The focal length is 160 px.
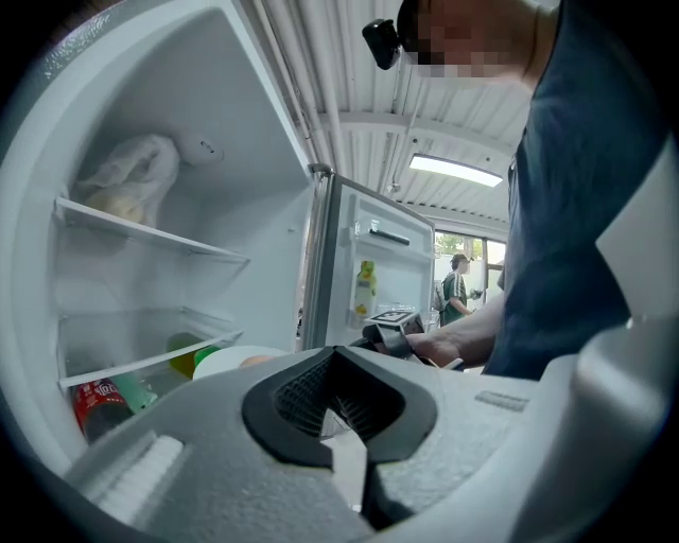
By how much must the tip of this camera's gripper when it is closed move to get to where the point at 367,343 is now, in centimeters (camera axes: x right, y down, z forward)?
(3.0, 4.3, 8.9)

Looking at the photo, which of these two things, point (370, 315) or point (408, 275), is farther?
point (408, 275)

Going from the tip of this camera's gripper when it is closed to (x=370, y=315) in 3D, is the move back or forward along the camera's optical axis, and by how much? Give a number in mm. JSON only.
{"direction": "forward", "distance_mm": 243}

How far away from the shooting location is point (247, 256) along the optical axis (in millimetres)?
407

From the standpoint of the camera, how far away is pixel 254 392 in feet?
0.177

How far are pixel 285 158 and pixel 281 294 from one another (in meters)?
0.323

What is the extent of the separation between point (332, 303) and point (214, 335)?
0.374 meters

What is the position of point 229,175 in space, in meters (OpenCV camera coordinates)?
(-0.287, -0.250, 0.338)

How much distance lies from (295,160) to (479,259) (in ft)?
13.762

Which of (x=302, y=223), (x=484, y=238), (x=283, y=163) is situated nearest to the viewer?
(x=283, y=163)

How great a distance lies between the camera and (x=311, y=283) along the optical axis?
38.5 centimetres

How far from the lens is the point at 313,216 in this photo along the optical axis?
40.7cm

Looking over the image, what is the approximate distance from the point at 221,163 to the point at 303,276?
0.348m

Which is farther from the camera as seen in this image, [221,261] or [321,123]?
[321,123]

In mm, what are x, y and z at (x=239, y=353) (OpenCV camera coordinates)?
(-145, 122, 196)

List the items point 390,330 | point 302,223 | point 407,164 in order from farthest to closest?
point 407,164
point 302,223
point 390,330

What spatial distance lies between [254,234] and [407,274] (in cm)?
49.3

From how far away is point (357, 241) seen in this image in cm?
40.5

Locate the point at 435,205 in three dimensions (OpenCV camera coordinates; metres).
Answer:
(1.960, -1.324, 2.837)

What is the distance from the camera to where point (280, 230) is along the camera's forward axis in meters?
0.405

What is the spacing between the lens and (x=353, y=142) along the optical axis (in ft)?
5.535

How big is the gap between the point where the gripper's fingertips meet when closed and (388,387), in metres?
0.050

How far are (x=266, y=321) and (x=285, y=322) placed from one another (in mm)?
54

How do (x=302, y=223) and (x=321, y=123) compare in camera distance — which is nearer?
(x=302, y=223)

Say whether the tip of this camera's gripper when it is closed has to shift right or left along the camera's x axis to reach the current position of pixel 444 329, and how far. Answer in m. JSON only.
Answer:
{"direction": "right", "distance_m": 0.133}

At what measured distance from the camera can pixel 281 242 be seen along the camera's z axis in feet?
1.320

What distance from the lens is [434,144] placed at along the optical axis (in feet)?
4.826
